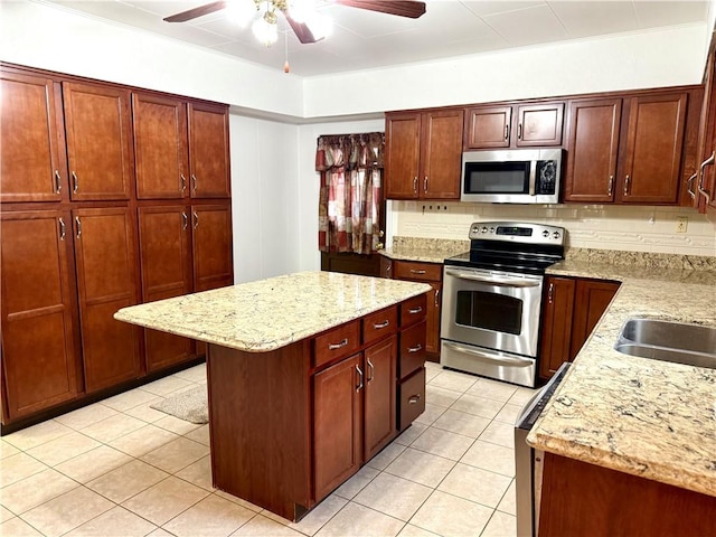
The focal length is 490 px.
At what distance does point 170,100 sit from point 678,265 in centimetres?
395

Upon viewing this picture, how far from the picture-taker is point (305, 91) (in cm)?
484

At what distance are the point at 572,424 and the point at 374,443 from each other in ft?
5.34

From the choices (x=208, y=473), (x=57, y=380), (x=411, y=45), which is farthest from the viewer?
(x=411, y=45)

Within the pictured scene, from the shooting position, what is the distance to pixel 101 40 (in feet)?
10.5

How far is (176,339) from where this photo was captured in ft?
12.6

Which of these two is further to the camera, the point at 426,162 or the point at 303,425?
the point at 426,162

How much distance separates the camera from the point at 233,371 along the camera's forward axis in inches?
87.7

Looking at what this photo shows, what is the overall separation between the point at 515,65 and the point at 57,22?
317 cm

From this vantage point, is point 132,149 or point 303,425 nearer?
point 303,425

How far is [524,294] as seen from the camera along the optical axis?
3.58 meters

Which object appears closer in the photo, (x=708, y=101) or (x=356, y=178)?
(x=708, y=101)

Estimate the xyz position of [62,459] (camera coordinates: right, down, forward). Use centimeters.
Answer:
(-163, 105, 267)

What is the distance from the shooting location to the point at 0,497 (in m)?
2.34

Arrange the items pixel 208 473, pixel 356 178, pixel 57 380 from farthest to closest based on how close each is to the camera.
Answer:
pixel 356 178 > pixel 57 380 > pixel 208 473

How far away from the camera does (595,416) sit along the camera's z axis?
1119 mm

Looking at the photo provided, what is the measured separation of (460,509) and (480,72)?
323cm

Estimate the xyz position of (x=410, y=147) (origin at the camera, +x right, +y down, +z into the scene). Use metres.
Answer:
(0.45, -1.06, 4.24)

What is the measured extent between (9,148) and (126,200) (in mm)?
769

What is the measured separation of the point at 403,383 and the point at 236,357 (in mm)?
1026

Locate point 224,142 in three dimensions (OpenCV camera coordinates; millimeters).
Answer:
(-1117, -1051, 4055)

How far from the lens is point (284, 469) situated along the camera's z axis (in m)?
2.14

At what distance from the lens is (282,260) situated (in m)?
5.39
